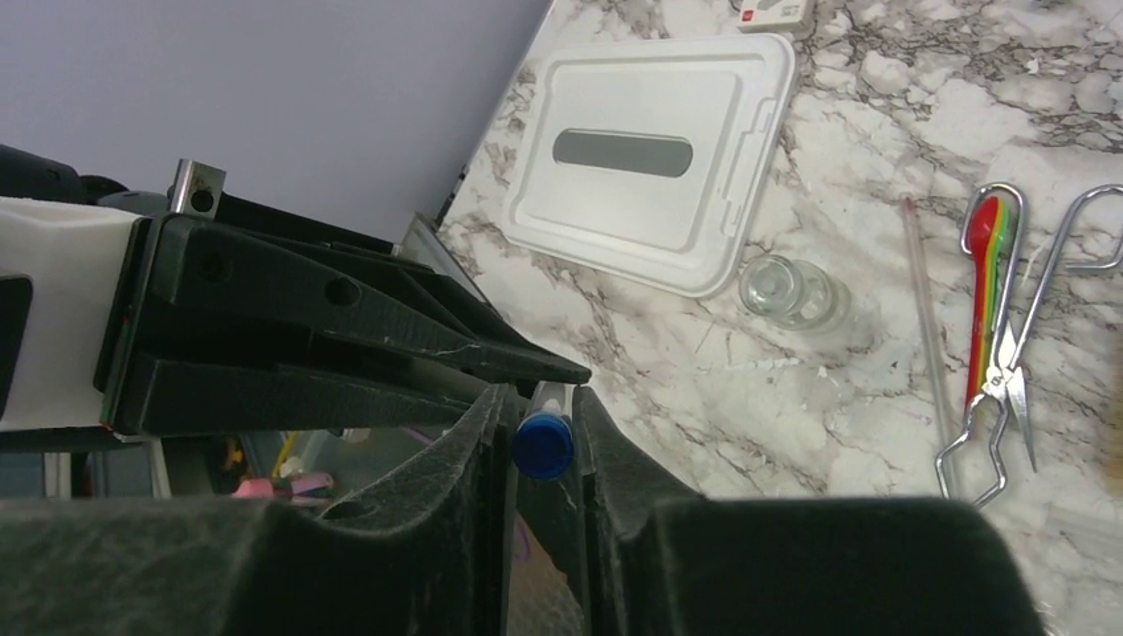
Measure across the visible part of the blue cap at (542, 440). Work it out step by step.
Actual size: about 1.4 cm
Edges: (542, 412), (542, 478)
Apparent size = 478 - 412 = 66 px
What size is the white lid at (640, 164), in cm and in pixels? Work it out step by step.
Actual size: about 21.4 cm
Edges: (608, 270), (678, 40)
Apparent size = sqrt((678 - 608)^2 + (270 - 40)^2) = 240 px
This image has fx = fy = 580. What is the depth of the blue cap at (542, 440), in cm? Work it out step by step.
Depth = focal length * actual size / apparent size = 580 * 1.4 / 66 = 12.3 cm
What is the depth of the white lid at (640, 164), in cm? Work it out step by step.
Depth = focal length * actual size / apparent size = 580 * 21.4 / 240 = 51.7 cm
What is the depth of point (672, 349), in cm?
49.0
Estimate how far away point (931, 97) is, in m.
0.376
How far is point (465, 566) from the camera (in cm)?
7.9
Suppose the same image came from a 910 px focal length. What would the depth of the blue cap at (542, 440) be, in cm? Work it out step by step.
Depth = focal length * actual size / apparent size = 910 * 1.4 / 66 = 19.3 cm
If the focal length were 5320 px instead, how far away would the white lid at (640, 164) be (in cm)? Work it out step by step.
Depth = focal length * actual size / apparent size = 5320 * 21.4 / 240 = 474.4 cm
